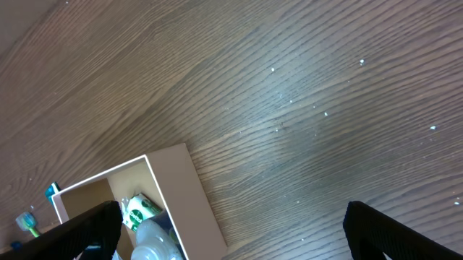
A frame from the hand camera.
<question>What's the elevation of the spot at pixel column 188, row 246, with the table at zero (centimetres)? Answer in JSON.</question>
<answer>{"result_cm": 9.2}</answer>
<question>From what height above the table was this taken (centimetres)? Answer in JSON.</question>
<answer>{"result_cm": 34.8}</answer>
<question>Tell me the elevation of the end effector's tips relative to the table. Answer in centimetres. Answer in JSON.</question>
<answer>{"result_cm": 26.1}</answer>
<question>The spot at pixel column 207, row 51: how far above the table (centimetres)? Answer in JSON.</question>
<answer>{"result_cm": 0.0}</answer>
